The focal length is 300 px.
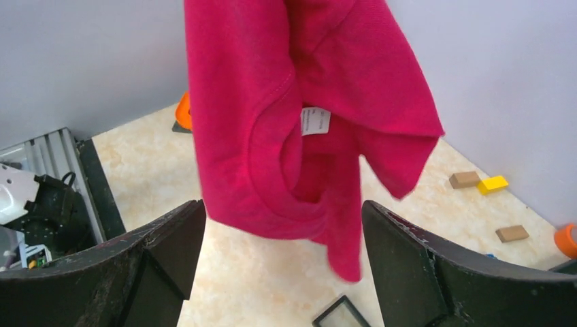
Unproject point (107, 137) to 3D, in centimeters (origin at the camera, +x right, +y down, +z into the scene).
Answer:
(-43.0, -6.5, 69.1)

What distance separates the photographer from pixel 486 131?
0.62 meters

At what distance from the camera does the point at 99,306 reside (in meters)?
0.07

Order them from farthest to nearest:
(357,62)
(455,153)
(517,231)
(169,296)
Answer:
(455,153)
(517,231)
(357,62)
(169,296)

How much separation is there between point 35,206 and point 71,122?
36.3 centimetres

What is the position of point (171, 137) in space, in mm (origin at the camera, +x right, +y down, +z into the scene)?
(-279, -65, 696)

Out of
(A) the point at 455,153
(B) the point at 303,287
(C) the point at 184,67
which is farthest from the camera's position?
(C) the point at 184,67

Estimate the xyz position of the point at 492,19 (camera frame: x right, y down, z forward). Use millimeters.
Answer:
(364, -261, 519)

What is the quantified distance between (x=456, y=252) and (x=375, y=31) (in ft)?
0.37

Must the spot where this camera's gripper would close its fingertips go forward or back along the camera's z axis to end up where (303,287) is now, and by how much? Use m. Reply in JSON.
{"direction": "forward", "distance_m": 0.354}

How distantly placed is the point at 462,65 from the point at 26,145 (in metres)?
0.97

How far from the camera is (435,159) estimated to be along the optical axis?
2.213 feet

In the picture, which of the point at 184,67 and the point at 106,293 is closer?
the point at 106,293

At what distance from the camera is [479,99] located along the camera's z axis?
600mm

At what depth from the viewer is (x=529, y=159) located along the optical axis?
569 mm

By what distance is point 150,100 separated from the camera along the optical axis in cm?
78.5

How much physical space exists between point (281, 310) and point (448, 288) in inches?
18.32

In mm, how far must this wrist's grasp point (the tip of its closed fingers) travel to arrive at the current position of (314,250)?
418

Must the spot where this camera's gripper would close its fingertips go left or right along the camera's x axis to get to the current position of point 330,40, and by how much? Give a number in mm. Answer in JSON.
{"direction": "right", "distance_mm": 26}

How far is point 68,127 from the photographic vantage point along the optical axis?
0.71 metres

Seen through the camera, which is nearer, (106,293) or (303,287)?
(106,293)

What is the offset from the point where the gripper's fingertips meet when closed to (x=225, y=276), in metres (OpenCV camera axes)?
(-0.106, 0.172, 0.363)

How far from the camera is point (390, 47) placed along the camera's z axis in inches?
5.98

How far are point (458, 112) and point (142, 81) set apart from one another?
75.7 centimetres

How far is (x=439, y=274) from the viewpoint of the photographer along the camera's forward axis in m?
0.07

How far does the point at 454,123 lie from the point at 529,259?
0.31 m

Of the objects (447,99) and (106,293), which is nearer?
(106,293)
